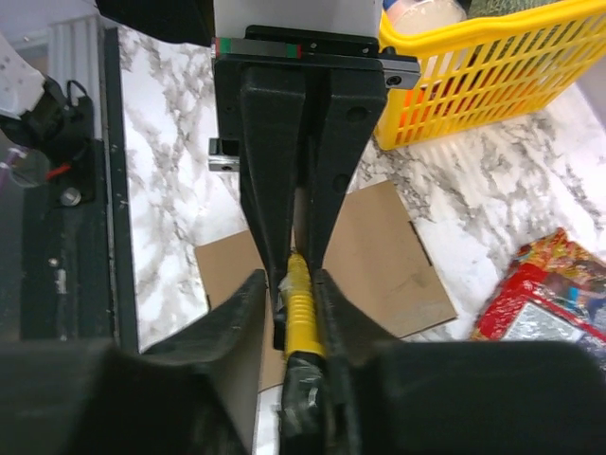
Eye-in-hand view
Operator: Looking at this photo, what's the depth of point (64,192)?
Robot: approximately 56.3 centimetres
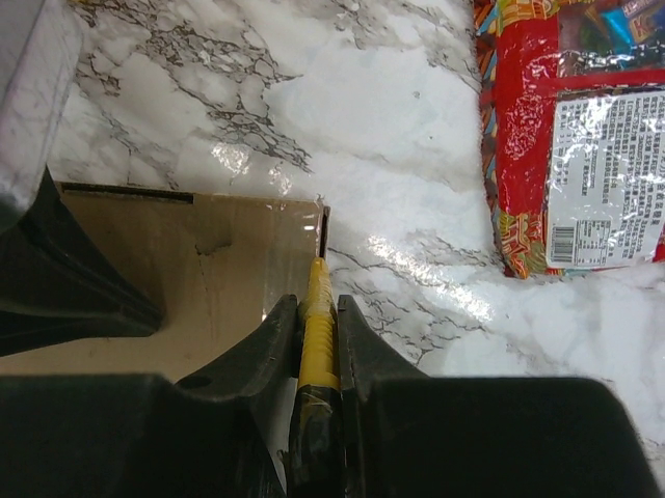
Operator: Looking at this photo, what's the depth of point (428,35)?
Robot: approximately 25.1 centimetres
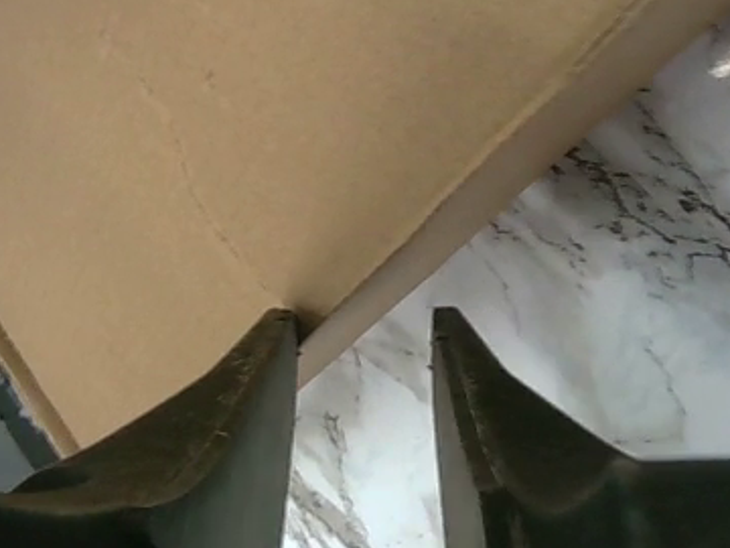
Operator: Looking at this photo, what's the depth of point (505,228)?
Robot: approximately 18.4 centimetres
